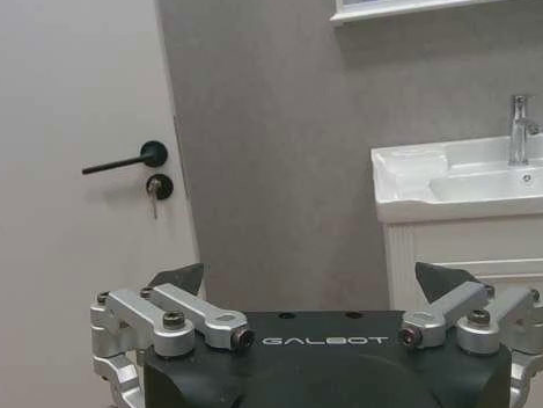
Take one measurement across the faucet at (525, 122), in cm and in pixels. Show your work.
Physical size ≈ 18.3 cm
Opposite edges: (523, 164), (527, 95)
Apparent size = √((527 - 523)² + (164 - 95)²) = 69 px
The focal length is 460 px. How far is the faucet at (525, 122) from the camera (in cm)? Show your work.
Distance = focal length · physical size / apparent size = 460 · 18.3 / 69 = 122.0 cm
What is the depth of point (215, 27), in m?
1.29
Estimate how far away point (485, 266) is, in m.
0.88
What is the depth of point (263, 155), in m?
1.36
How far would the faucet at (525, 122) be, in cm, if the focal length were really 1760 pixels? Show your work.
Distance = focal length · physical size / apparent size = 1760 · 18.3 / 69 = 466.8 cm
